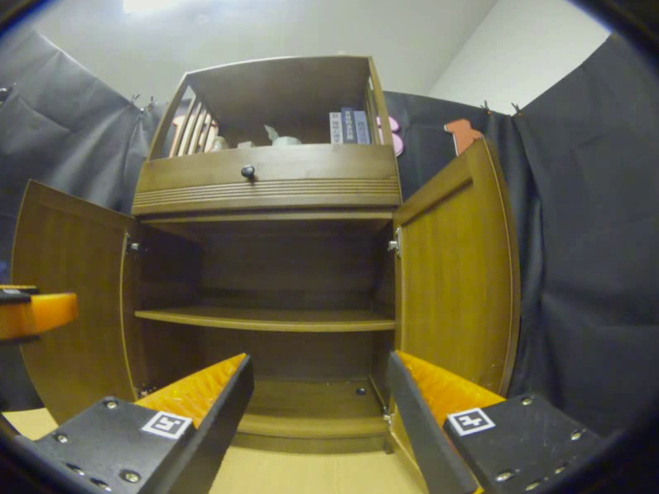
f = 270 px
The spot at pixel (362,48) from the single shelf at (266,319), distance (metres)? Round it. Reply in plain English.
Just about 2.34 meters.
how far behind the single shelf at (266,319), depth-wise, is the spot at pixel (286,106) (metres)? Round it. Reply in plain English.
It's 0.30 meters farther away.
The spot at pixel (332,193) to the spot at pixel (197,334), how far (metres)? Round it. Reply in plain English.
Roughly 0.60 meters.
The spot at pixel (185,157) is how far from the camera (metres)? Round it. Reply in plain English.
Estimated at 0.44 meters.
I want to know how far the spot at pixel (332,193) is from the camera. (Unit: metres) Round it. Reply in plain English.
The spot at pixel (332,193) sits about 0.44 meters away.
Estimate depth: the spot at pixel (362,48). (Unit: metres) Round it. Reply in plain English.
Approximately 1.59 meters.
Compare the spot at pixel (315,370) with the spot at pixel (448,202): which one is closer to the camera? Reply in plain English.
The spot at pixel (448,202).
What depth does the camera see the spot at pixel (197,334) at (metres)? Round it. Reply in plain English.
Somewhere near 0.67 meters.
